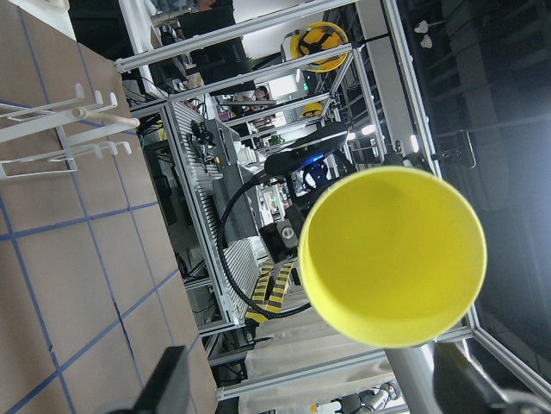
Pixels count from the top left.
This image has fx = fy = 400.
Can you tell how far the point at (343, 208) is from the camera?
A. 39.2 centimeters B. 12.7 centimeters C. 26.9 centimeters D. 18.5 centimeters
C
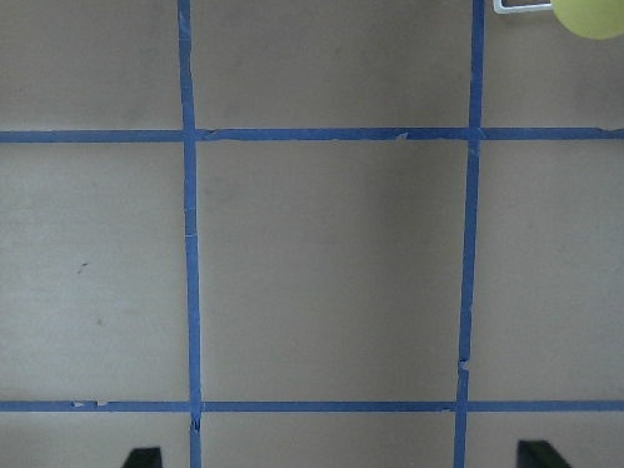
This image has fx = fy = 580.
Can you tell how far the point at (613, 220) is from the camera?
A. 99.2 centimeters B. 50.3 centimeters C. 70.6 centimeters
B
